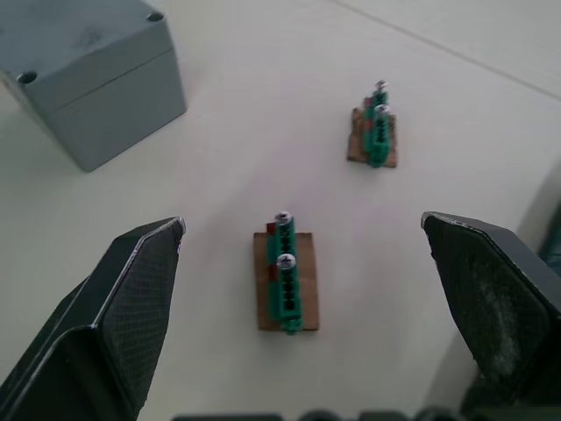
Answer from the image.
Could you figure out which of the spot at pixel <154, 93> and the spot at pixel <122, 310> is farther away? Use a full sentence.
Given the spot at pixel <154, 93> and the spot at pixel <122, 310>, the farther one from the lens is the spot at pixel <154, 93>.

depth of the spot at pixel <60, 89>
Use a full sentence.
The depth at the spot at pixel <60, 89> is 0.144 metres.

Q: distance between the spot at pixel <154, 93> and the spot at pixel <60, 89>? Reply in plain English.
Straight-line distance, the spot at pixel <154, 93> to the spot at pixel <60, 89>: 0.045 metres.

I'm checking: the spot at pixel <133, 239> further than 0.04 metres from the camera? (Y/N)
Y

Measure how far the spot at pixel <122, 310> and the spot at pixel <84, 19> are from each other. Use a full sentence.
Taking depth into account, the spot at pixel <122, 310> and the spot at pixel <84, 19> are 0.155 metres apart.

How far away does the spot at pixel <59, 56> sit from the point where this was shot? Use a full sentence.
The camera is separated from the spot at pixel <59, 56> by 0.142 metres.

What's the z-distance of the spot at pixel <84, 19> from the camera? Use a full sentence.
The camera is separated from the spot at pixel <84, 19> by 0.157 metres.

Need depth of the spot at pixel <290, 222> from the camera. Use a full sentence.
The spot at pixel <290, 222> lies at roughly 0.147 metres from the camera.

